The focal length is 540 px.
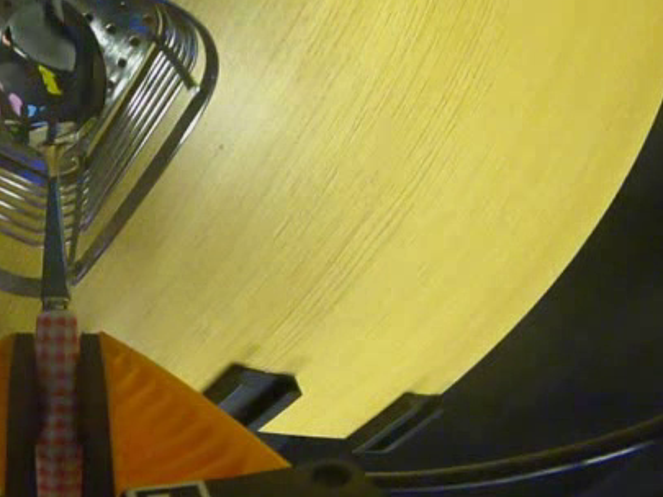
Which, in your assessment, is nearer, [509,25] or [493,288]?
[509,25]

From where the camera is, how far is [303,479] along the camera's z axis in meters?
0.08

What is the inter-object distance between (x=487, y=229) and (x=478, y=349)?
13.2 centimetres

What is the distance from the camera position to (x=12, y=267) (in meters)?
0.23

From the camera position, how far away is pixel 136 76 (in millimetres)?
190

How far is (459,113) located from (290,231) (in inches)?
4.52

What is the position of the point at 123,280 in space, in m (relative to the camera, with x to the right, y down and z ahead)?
(-0.103, 0.020, 0.257)

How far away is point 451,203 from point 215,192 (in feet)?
0.47

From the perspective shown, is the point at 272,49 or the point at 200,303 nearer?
the point at 272,49

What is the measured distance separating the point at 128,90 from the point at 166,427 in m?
0.15

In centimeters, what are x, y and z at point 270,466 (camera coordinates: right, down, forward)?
(-0.6, 4.7, 9.5)

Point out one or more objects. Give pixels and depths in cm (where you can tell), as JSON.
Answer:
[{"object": "wooden table", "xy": [347, 69], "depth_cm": 24.0}, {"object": "spoon", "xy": [54, 182]}]

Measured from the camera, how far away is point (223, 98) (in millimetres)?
222

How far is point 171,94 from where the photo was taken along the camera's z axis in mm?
202

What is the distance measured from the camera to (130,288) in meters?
0.26

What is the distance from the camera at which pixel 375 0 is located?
0.23m

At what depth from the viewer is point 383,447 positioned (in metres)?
0.46

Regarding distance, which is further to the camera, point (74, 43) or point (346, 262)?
point (346, 262)
